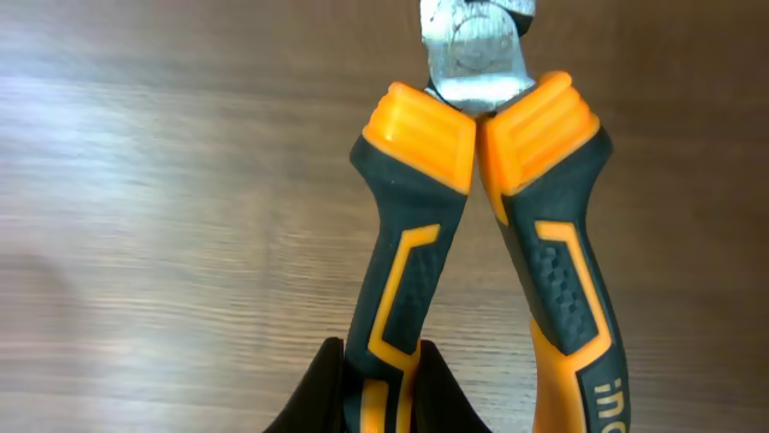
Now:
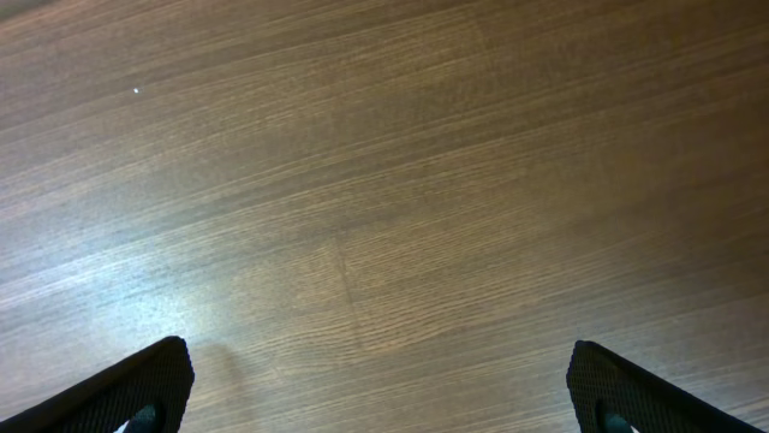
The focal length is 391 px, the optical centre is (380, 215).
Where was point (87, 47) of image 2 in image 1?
out of view
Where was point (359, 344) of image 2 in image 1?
[260, 348]
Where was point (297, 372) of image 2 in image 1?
[159, 355]
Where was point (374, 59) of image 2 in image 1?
out of view
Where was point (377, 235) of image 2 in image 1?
[337, 206]
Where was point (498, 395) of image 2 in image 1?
out of view
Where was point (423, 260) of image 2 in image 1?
hidden
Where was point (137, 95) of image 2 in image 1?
out of view
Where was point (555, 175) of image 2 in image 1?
[627, 212]
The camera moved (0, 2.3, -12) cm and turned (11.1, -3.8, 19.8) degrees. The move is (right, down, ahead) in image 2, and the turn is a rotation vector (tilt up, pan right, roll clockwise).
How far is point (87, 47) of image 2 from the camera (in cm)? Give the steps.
Match in image 1: out of view, so can't triangulate
Depth ~ 34.8 cm
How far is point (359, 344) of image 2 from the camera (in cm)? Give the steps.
Match in image 1: (260, 348)
Lens distortion: small
With the camera's turn undone = (260, 348) rotated by (-11.1, 3.8, -19.8) degrees = (347, 468)
Disparity in y = 468 - 344 = 124 px
Pixels from centre = 468 - 215 = 253 px
Depth = (focal length * move down - pixels from centre * move ahead) / disparity = (391 * 2.3 - 253 * (-12)) / 124 = (899.3 - (-3036)) / 124 = 3935.3 / 124 = 31.7 cm
